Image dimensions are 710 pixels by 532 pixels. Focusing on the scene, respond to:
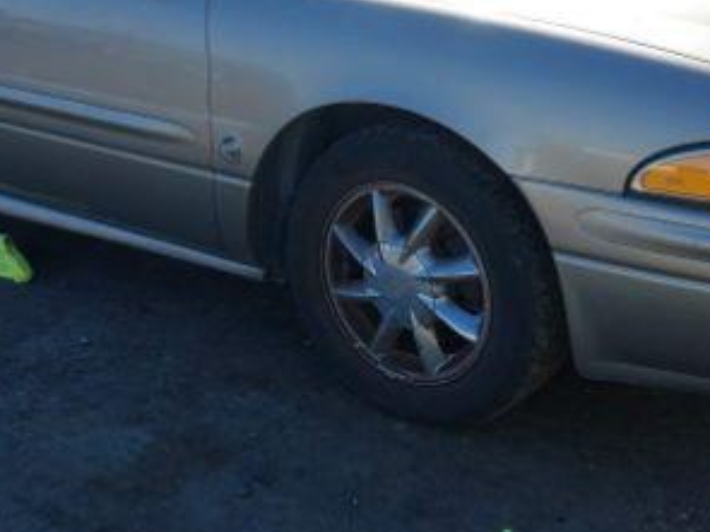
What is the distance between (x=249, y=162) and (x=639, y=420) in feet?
3.79

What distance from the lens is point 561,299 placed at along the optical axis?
2.68 metres

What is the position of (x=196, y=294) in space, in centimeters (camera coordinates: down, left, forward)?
(9, 50, 387)

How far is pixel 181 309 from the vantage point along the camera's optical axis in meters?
3.77

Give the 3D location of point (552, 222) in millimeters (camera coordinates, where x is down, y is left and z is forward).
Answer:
(-93, -418, 2586)

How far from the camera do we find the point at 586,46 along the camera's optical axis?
2538 millimetres

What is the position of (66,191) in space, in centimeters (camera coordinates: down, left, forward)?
(-22, 85, 358)

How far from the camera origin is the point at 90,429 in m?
3.09

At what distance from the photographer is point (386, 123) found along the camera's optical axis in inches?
112

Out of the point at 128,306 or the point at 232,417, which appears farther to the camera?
the point at 128,306

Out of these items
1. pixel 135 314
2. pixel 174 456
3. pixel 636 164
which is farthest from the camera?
pixel 135 314

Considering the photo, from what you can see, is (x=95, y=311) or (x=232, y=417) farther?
(x=95, y=311)

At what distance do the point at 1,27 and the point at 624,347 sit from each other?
199 cm

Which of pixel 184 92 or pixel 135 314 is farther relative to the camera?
pixel 135 314

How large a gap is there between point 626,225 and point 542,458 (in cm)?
68

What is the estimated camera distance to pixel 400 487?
2.80m

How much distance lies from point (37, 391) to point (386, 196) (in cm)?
112

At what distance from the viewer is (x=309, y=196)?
9.80ft

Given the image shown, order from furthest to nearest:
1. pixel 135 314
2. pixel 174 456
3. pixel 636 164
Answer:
pixel 135 314
pixel 174 456
pixel 636 164

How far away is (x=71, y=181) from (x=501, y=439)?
4.79 feet

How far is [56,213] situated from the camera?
12.1 ft

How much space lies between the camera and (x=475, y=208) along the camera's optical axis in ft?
8.78

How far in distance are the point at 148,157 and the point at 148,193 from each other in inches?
4.7
